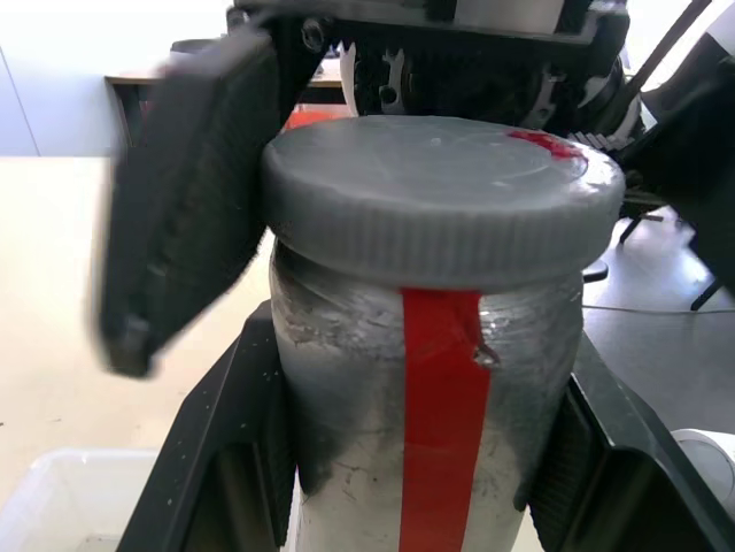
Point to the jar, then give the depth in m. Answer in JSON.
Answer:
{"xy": [343, 437], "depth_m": 0.063}

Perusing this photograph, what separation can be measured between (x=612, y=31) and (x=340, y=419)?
8.4 cm

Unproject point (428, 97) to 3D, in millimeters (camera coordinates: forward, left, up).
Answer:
(97, -14, 39)

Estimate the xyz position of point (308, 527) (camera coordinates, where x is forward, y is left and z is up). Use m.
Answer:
(0.079, 0.010, -0.044)

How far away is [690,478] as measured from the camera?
0.183 ft

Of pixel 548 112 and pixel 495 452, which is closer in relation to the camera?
pixel 495 452

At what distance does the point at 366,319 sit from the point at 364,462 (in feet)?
0.075

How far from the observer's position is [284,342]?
6.4 cm

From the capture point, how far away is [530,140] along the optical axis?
2.88 inches

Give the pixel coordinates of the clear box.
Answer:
(68, 495)

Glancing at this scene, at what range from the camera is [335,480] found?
6.8cm

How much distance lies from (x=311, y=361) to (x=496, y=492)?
34 millimetres

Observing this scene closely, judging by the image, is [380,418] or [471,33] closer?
[380,418]

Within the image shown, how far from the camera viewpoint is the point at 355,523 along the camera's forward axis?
0.070 meters

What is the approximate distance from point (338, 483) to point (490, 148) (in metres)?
0.055

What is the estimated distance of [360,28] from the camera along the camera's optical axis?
82mm

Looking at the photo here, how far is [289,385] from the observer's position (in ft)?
0.217

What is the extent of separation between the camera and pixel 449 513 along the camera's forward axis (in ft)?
0.218

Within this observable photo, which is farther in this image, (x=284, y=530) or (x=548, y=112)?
(x=548, y=112)

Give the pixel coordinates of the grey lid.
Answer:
(441, 202)
